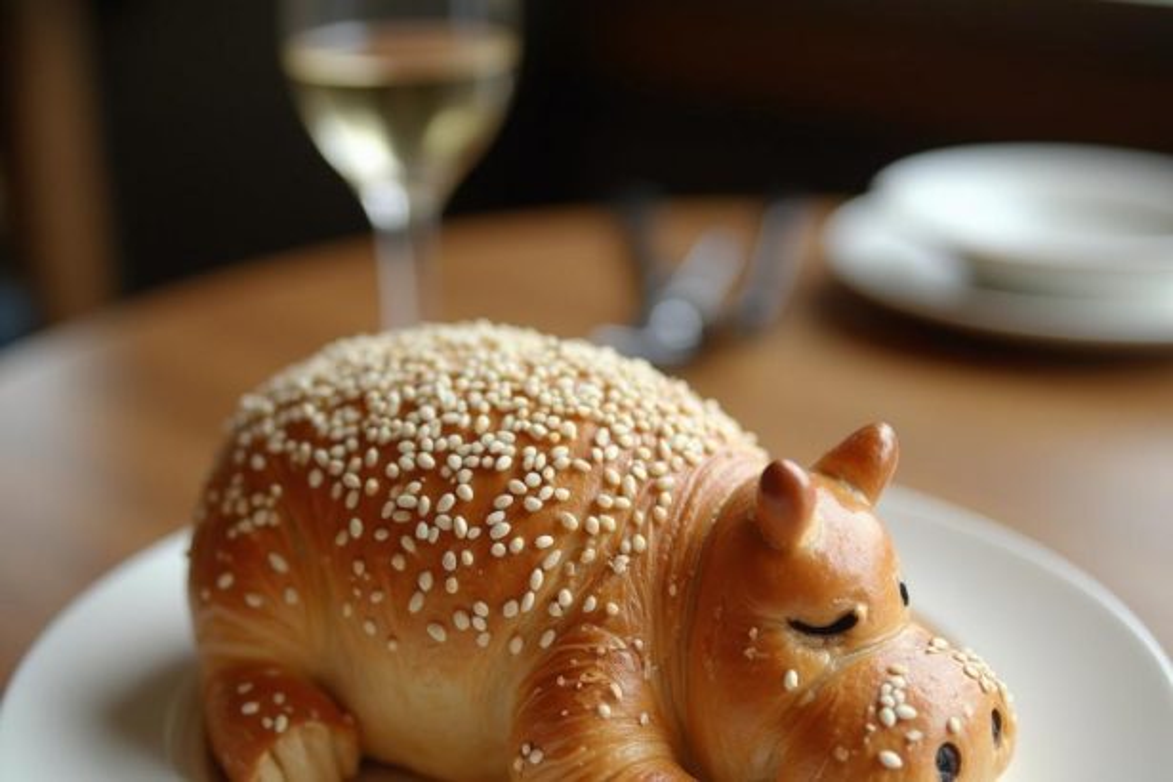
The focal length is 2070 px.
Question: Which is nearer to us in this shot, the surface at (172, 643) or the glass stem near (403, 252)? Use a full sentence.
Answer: Between the surface at (172, 643) and the glass stem near (403, 252), the one more in the foreground is the surface at (172, 643).

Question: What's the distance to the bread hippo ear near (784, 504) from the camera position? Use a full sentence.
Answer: From where the picture was taken, the bread hippo ear near (784, 504) is about 0.369 m away.

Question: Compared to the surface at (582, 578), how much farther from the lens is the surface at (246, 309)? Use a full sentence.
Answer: From the viewpoint, the surface at (246, 309) is farther than the surface at (582, 578) by approximately 0.254 m.

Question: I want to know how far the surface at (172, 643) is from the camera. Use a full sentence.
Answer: The surface at (172, 643) has a depth from the camera of 0.432 m.

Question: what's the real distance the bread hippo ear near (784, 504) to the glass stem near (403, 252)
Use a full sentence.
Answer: The direct distance between the bread hippo ear near (784, 504) and the glass stem near (403, 252) works out to 0.291 m.

